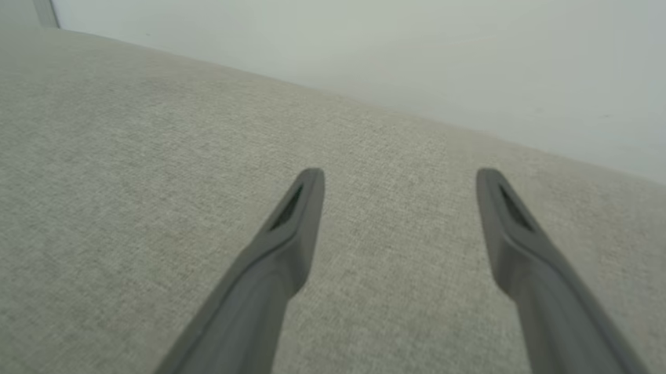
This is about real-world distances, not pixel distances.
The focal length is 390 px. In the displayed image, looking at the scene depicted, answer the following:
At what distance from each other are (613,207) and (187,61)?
15.90 inches

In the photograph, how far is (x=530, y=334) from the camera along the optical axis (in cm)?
6.8

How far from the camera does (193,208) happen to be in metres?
0.193

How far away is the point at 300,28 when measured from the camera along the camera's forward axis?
0.551m

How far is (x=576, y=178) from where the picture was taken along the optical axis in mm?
235

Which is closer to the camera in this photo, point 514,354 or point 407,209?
point 514,354

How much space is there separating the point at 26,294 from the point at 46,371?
0.122 ft

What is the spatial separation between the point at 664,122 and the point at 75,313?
0.515m

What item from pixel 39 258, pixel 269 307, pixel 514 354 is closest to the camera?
pixel 269 307

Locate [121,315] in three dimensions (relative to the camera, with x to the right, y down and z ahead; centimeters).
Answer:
(-7.2, 4.4, 14.6)

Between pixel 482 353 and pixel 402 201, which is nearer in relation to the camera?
pixel 482 353

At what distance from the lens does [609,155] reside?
1.344 feet

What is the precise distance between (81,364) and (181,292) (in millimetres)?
35

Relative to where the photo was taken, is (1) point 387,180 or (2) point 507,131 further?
(2) point 507,131

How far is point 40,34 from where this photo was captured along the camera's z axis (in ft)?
1.516

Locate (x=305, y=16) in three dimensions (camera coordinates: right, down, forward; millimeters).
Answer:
(-39, -244, 538)

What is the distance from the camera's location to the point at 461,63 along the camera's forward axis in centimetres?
45.2

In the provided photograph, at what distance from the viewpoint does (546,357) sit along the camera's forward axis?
2.42 inches

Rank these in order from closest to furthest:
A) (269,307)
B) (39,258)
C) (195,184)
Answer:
(269,307) → (39,258) → (195,184)

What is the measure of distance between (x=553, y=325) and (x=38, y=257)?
0.186 metres

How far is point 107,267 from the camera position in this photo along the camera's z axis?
0.164 meters

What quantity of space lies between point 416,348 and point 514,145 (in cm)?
20.1

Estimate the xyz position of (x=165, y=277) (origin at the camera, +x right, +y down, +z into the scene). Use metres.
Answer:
(-0.063, 0.034, 0.160)
